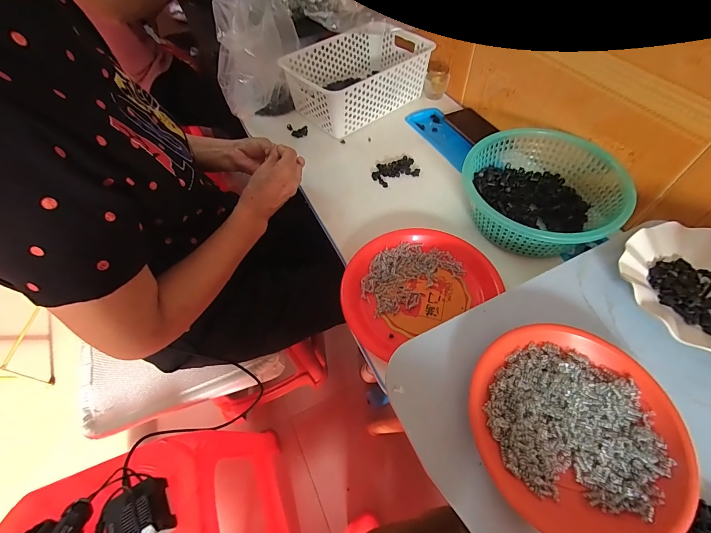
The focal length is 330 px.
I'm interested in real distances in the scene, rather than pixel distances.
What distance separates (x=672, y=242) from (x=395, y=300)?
370 mm

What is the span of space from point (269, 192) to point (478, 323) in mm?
339

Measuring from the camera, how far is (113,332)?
366 mm

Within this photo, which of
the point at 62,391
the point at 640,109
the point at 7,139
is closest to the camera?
the point at 7,139

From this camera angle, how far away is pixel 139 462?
529 millimetres

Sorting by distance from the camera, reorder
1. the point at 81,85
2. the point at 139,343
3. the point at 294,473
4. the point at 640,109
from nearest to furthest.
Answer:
1. the point at 81,85
2. the point at 139,343
3. the point at 640,109
4. the point at 294,473

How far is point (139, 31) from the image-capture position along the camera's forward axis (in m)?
0.951

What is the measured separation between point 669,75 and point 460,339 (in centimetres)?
42.3

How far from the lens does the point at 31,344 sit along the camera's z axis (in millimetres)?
1032

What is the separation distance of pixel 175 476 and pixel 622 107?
0.881 meters

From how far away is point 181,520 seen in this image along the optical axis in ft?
1.606

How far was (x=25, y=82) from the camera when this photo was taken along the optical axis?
0.859 feet

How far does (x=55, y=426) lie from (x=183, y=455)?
80.7 centimetres

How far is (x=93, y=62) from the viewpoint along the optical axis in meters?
0.354

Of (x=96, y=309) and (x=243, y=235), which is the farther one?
(x=243, y=235)

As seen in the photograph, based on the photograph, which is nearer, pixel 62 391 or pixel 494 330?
pixel 494 330

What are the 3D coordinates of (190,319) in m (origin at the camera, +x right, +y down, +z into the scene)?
(-0.215, 0.069, 0.430)

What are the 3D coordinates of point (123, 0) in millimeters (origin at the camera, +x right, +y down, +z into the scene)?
(-501, -573, 710)

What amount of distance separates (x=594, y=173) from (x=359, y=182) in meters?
0.394

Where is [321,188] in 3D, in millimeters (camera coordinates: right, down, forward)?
(-66, -150, 631)

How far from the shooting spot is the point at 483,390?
335mm

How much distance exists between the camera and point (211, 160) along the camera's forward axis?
22.34 inches

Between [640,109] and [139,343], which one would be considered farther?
[640,109]
